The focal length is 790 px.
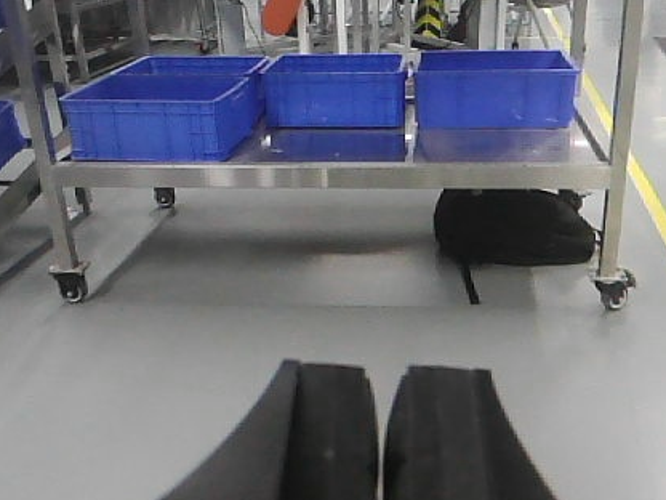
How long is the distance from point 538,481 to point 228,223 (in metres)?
2.684

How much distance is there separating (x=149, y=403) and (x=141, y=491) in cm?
27.2

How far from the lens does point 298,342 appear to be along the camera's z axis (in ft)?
6.353

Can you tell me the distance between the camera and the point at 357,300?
2.141m

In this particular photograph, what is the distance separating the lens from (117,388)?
5.927ft

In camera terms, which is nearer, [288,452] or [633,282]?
[288,452]

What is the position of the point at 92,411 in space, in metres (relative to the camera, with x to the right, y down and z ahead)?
(-0.501, 0.335, 1.672)

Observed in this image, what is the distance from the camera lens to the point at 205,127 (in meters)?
1.806

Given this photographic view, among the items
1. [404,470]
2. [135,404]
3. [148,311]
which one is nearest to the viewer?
[404,470]

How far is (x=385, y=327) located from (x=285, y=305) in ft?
0.959

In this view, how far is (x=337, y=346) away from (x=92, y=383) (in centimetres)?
56.0

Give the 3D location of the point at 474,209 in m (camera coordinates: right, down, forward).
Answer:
(0.411, -0.119, 2.276)

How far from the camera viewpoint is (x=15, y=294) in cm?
225.0

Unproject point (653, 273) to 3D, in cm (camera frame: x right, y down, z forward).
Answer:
(89.8, 6.5, 218.7)

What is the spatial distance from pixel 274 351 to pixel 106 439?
0.462 metres

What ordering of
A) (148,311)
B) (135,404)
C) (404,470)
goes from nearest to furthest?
(404,470)
(135,404)
(148,311)

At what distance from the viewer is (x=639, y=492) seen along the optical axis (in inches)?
57.16

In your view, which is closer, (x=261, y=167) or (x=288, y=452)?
(x=288, y=452)

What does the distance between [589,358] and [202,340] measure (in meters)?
0.940

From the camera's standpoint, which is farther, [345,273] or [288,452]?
[345,273]

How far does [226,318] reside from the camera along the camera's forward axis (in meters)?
2.102

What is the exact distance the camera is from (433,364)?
1.915 meters

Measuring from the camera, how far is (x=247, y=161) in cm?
189.0
